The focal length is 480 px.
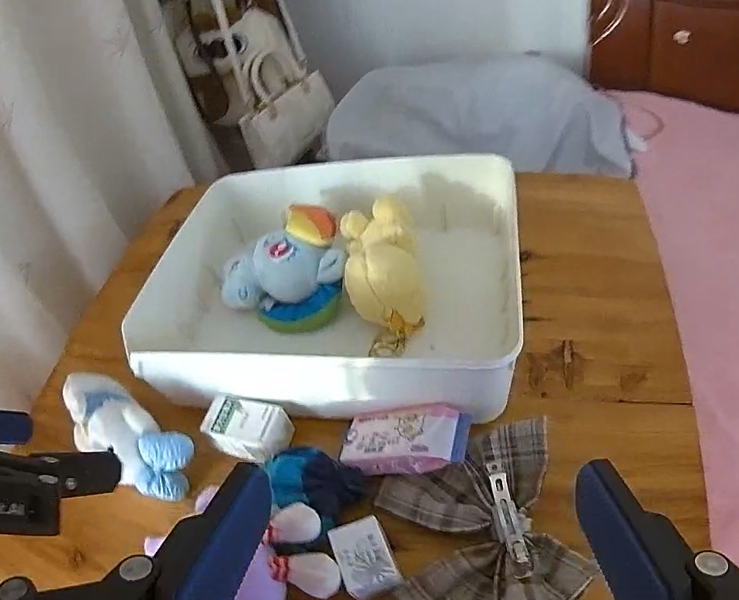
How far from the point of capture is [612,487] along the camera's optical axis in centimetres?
8.6

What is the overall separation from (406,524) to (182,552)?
24.8cm

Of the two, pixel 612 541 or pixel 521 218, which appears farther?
pixel 521 218

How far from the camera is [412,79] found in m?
0.870

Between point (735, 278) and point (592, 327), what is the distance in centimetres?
32.2

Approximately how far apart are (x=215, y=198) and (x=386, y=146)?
15.15 inches

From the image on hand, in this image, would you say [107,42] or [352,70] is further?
[352,70]

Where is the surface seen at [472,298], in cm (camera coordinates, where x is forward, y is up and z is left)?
(41.2, 0.1, -9.0)

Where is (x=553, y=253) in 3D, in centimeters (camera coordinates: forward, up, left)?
(45.2, 4.9, -18.2)

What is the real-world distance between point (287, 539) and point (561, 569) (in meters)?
0.160

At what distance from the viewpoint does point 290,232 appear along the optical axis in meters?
0.413

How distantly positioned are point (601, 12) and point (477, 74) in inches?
14.14

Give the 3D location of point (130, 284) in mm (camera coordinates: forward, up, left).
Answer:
(551, 24, 302)

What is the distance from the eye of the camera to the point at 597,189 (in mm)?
508

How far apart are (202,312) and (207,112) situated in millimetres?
611

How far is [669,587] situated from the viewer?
57mm

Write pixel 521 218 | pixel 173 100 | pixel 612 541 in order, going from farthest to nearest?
pixel 173 100
pixel 521 218
pixel 612 541

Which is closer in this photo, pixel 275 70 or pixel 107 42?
pixel 107 42

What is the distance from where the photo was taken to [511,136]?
76.1cm

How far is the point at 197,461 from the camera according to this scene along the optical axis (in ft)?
1.161

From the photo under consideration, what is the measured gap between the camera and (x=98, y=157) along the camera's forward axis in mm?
610

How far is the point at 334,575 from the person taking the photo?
232mm

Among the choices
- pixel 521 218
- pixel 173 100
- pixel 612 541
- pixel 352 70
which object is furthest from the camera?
pixel 352 70
